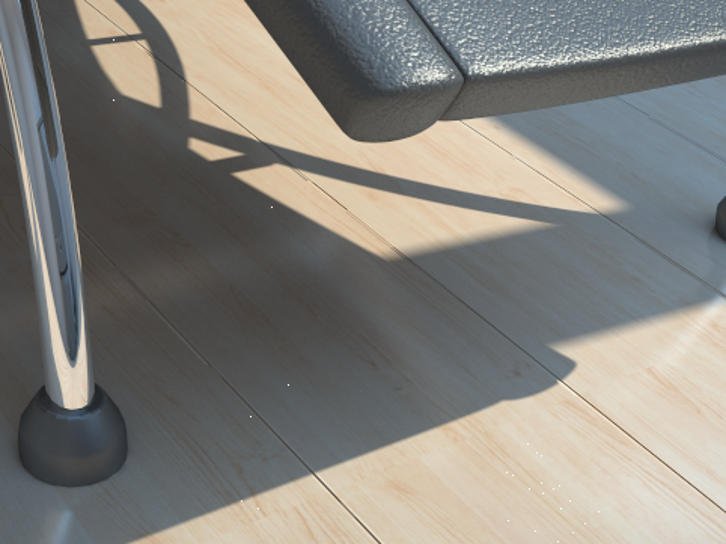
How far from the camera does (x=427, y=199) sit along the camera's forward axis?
4.47 ft

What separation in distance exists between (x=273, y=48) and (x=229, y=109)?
0.64 feet

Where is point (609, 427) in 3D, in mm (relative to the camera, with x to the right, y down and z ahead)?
(197, 124, 1074)

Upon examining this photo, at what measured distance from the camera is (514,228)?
1336mm

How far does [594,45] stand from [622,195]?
0.62 meters

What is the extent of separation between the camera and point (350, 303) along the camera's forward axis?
1.18 m

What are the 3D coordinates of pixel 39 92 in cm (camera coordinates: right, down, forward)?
(-21, -12, 89)

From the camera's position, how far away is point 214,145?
1399 mm

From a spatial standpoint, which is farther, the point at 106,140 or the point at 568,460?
the point at 106,140

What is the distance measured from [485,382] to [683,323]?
23 centimetres

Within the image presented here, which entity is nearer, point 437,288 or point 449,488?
point 449,488

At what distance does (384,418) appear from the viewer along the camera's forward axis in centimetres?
105

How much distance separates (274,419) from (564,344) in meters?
0.28

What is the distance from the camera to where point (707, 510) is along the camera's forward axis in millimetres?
1002

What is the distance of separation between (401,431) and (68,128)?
0.55 metres

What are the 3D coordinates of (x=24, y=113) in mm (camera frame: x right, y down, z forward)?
(-223, -105, 891)

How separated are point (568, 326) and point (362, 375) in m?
0.21

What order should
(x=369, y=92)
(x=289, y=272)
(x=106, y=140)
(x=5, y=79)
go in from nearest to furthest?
(x=369, y=92), (x=5, y=79), (x=289, y=272), (x=106, y=140)

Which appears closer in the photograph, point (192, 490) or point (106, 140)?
point (192, 490)

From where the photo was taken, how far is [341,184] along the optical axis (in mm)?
1364

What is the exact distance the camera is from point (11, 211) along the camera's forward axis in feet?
4.04

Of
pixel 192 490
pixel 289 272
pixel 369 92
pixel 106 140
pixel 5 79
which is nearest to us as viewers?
pixel 369 92

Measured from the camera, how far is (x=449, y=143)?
4.86ft
